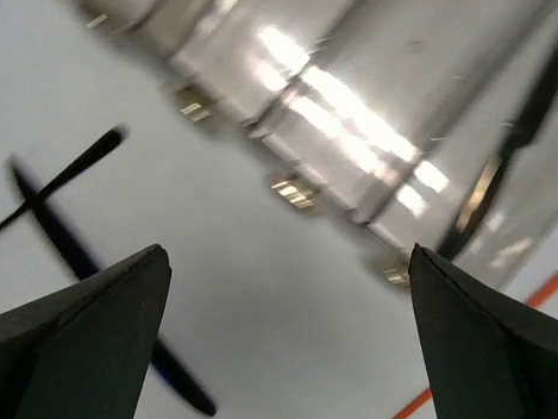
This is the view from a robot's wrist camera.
The picture puts point (143, 283) at a depth of 5.0 inches.
The picture puts point (66, 216) at a depth of 12.5 inches.
The picture puts point (200, 11) at a depth of 11.8 inches.
The picture puts point (18, 362) at a depth of 2.9 inches.
The picture puts point (125, 254) at a depth of 12.5 inches.
The picture puts point (173, 69) at a depth of 12.0 inches.
The camera sees point (206, 123) at a depth of 12.1 inches.
In the real scene, point (173, 69) and point (143, 283) are separated by 8.3 inches, point to point.
